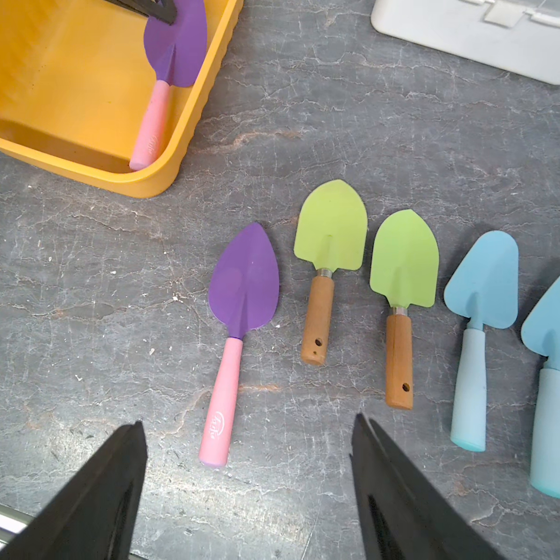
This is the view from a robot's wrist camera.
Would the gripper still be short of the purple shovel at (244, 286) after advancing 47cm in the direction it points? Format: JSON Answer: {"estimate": false}
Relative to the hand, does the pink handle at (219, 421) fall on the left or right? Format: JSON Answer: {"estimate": "left"}
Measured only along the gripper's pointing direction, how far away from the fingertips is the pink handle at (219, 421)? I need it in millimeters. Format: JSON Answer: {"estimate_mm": 128}
